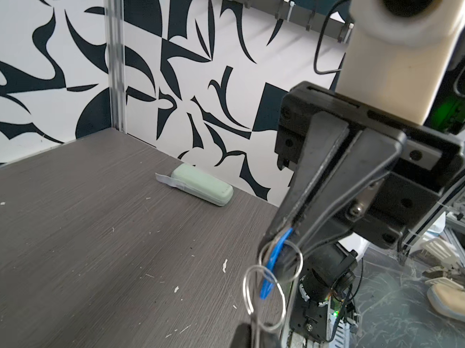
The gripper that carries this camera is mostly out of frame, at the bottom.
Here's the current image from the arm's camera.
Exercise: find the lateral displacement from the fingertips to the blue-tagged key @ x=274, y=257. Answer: Roughly 1.0 cm right.
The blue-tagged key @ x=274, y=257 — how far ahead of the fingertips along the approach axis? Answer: Estimated 1.8 cm.
